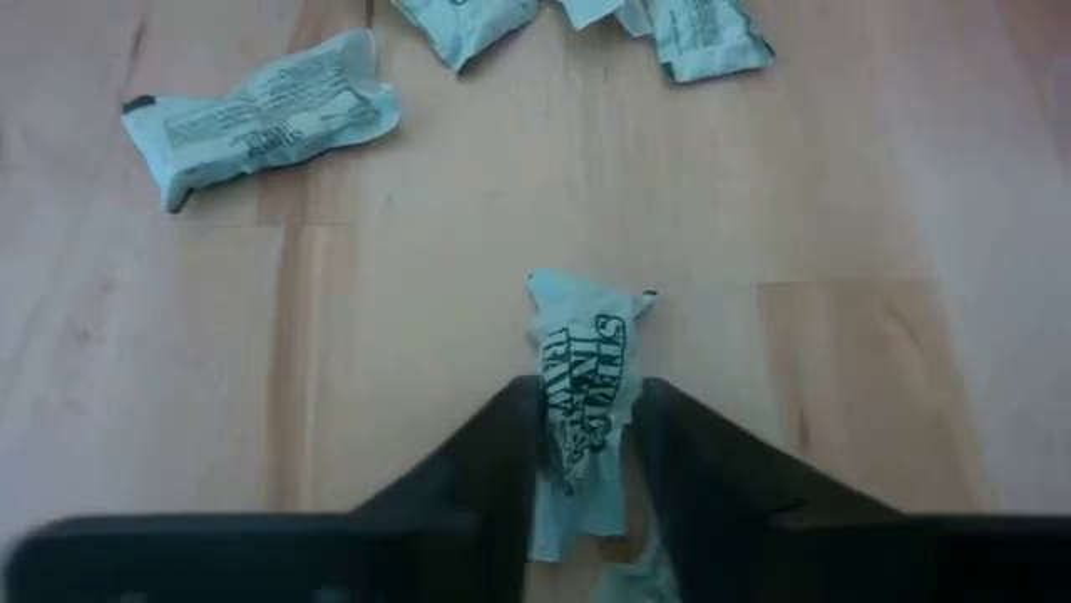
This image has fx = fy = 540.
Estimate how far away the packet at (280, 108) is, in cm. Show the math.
True span ≈ 5.2 cm
Edge pixels: (146, 158), (374, 74)
Apparent span = √((374 - 146)² + (158 - 74)²) = 243 px
Distance from the camera = focal length · true span / apparent span = 540 · 5.2 / 243 = 11.6 cm
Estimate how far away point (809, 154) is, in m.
0.13
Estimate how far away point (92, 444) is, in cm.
10.1
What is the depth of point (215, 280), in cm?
11.2
